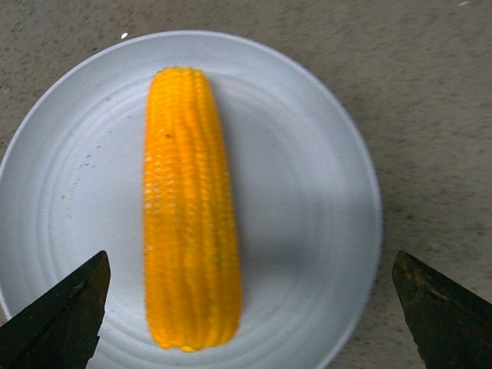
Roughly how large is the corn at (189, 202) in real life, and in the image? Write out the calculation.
Actual size ≈ 14.8 cm
Edge pixels: (184, 68), (195, 350)
Apparent size = √((195 − 184)² + (350 − 68)²) = 282 px
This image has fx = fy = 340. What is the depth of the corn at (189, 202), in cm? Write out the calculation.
Distance from the camera = focal length × actual size ÷ apparent size = 340 × 14.8 ÷ 282 = 17.8 cm
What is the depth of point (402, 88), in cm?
22.7
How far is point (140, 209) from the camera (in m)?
0.216
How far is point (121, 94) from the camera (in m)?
0.224
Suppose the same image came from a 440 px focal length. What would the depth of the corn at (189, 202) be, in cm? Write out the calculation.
Distance from the camera = focal length × actual size ÷ apparent size = 440 × 14.8 ÷ 282 = 23.1 cm
